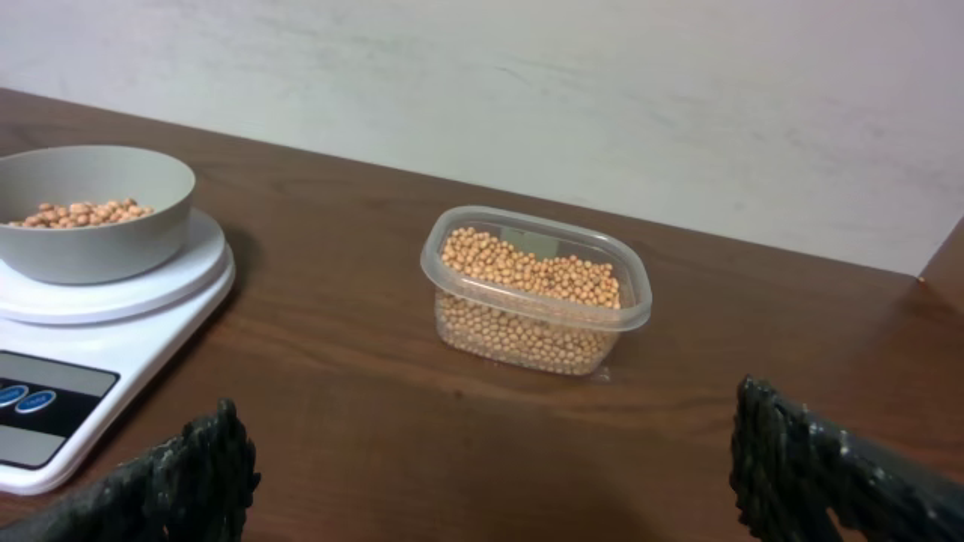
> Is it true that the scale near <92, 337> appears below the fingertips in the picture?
no
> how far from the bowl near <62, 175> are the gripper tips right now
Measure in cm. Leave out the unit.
38.5
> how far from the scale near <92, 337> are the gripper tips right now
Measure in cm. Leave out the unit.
28.9
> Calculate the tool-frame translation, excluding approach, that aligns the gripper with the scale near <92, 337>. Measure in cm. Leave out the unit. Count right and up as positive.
[-22.3, -8.1]
